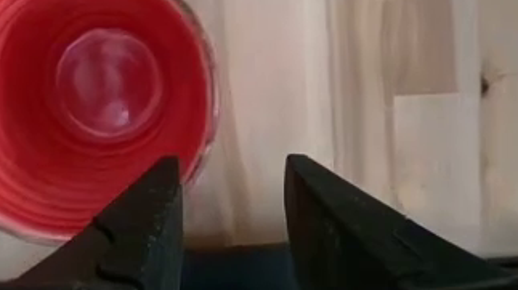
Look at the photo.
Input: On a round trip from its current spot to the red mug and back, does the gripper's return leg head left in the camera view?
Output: no
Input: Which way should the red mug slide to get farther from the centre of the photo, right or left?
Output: left
